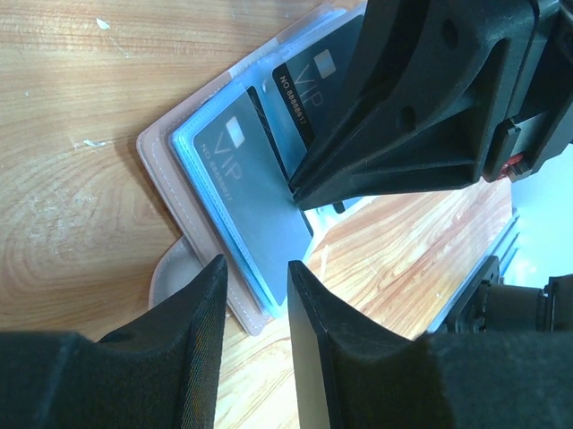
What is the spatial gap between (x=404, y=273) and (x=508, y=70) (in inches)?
9.22

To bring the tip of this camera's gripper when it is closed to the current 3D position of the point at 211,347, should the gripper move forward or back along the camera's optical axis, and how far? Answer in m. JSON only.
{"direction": "back", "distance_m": 0.055}

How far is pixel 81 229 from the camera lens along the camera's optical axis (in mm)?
118

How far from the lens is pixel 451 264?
0.410 metres

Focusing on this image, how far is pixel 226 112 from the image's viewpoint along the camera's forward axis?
0.504 ft

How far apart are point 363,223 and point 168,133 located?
0.530ft

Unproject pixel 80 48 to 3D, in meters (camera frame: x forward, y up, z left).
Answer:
(0.118, 0.053, 0.065)

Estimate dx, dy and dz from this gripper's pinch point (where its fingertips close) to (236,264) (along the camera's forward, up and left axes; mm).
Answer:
(14, -1, 10)

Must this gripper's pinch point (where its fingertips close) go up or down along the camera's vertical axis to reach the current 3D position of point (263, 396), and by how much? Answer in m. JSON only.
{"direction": "down", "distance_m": 0.068}

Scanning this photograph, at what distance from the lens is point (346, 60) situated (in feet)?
0.640

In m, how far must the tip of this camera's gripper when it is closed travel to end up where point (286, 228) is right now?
0.042

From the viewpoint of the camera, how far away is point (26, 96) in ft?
0.347

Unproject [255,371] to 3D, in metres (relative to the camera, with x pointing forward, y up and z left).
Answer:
(0.181, -0.074, 0.015)

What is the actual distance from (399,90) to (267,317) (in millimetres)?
116

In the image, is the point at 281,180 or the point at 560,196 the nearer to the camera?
the point at 281,180

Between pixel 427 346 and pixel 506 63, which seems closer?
pixel 427 346

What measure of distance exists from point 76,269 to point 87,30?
3.01 inches

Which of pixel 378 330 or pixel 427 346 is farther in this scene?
pixel 378 330

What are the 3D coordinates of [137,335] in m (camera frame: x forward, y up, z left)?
(0.074, -0.024, 0.030)

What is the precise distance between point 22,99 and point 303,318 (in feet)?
0.326

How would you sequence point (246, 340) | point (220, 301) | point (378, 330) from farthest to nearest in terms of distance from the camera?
point (246, 340), point (220, 301), point (378, 330)

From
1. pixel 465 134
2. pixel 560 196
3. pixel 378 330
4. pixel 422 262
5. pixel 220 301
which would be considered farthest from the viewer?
pixel 560 196

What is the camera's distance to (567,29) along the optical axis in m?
0.091

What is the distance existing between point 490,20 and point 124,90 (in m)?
0.109

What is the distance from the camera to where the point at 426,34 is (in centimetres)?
10.4

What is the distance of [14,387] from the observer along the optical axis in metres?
0.029

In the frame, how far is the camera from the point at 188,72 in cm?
15.1
